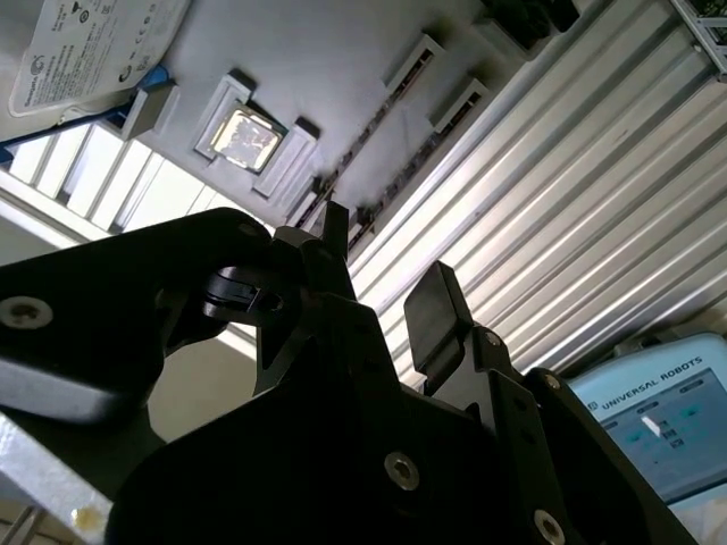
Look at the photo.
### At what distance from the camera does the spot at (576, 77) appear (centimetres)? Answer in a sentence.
The camera sees the spot at (576, 77) at a depth of 27.1 centimetres.

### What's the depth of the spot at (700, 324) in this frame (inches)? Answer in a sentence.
In this image, the depth of the spot at (700, 324) is roughly 14.2 inches.

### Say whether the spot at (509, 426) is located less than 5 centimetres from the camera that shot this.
no

